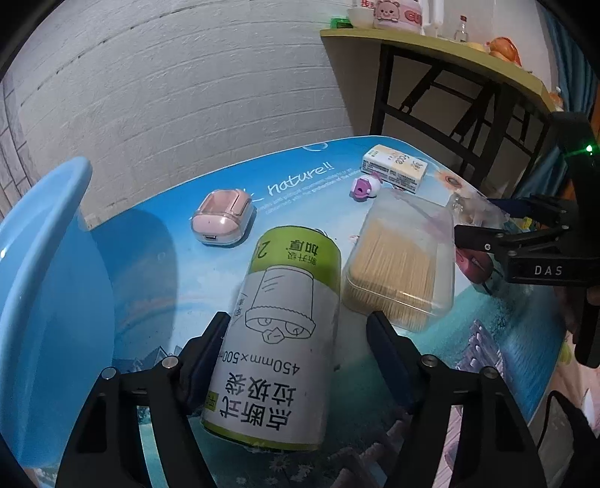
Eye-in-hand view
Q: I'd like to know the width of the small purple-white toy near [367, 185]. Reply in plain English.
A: From the image, the width of the small purple-white toy near [367, 185] is estimated at 1.9 centimetres.
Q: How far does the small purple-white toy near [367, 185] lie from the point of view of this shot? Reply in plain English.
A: Relative to the camera, the small purple-white toy near [367, 185] sits at a depth of 18.6 centimetres.
